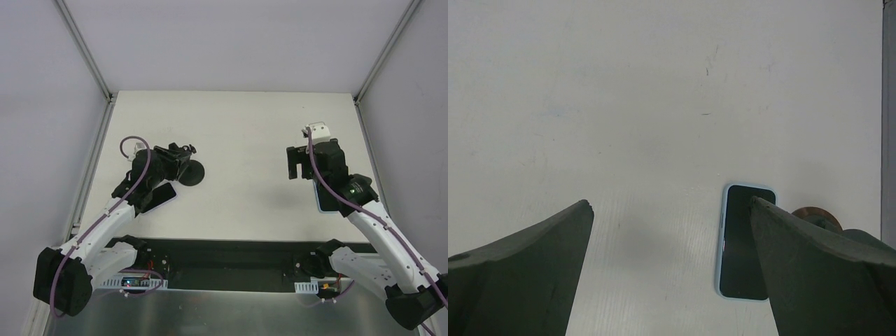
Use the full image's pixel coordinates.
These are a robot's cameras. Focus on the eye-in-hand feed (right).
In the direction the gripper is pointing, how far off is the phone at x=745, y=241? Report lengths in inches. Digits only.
2.9
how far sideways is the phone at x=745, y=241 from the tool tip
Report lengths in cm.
right 9.7
